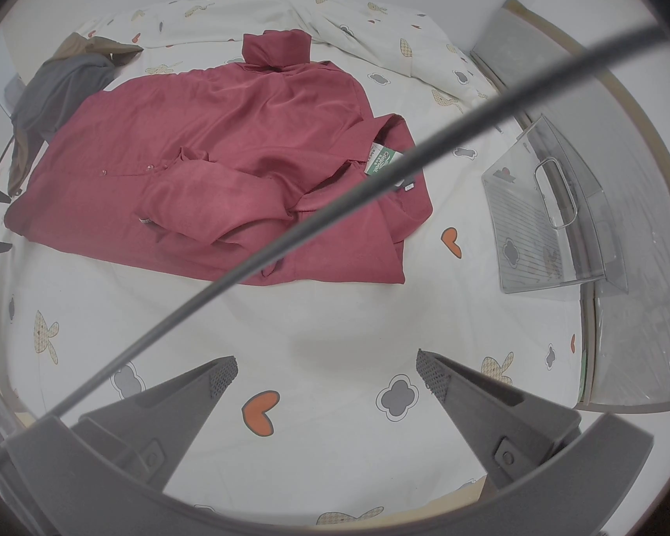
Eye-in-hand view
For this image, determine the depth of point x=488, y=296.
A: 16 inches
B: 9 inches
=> B: 9 inches
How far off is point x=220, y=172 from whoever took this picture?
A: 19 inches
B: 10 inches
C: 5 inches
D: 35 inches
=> C: 5 inches
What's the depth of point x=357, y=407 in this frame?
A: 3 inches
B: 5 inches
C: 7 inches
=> C: 7 inches
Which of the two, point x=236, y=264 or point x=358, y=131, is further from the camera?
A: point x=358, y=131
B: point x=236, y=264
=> A: point x=358, y=131
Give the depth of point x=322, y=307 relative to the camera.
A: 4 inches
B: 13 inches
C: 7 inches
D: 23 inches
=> C: 7 inches
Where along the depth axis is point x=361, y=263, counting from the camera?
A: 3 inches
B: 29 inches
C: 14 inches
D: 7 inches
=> D: 7 inches
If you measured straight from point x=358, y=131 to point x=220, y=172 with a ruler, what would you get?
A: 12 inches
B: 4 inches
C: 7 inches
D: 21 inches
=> C: 7 inches
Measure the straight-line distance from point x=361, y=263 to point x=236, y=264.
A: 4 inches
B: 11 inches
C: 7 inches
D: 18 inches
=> A: 4 inches
